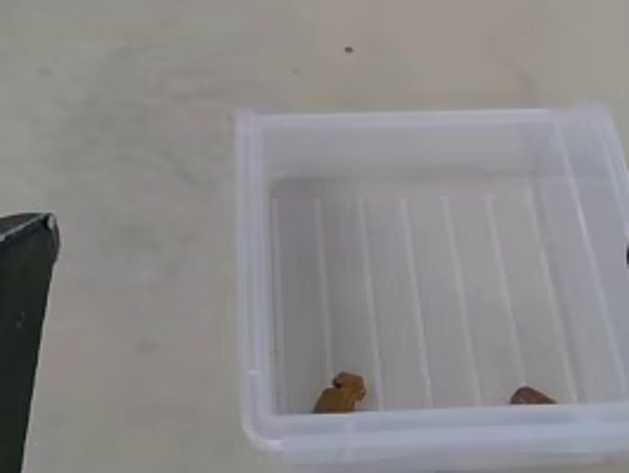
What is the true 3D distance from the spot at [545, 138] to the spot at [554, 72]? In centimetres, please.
3.2

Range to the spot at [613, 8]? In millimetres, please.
336

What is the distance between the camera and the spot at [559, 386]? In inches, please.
10.3

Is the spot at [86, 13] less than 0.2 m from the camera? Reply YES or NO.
NO.

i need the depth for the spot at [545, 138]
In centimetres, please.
30.0

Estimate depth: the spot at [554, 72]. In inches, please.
12.5

